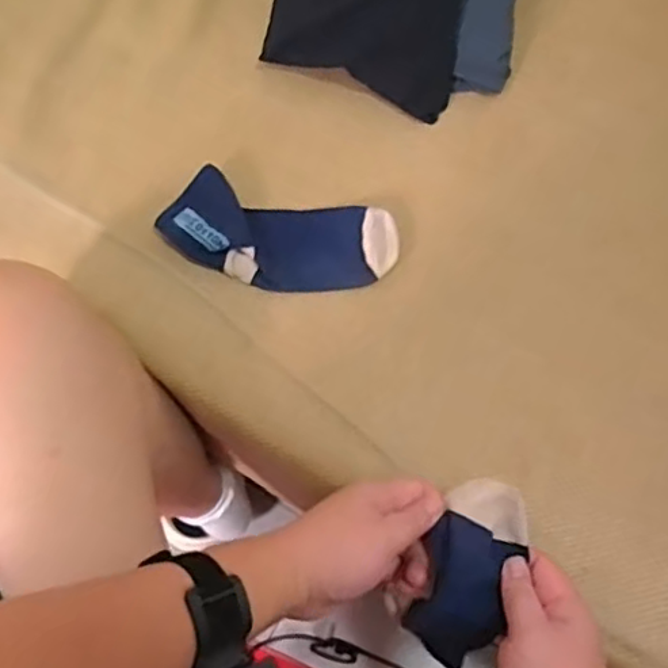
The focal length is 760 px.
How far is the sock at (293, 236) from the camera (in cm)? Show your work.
Edge pixels: (165, 209), (394, 268)
Actual span ≈ 21.1 cm
Span in the image = √((394 − 165)² + (268 − 209)²) = 236 px
Distance from the camera = focal length × actual span ÷ span in the image = 760 × 21.1 ÷ 236 = 67.9 cm
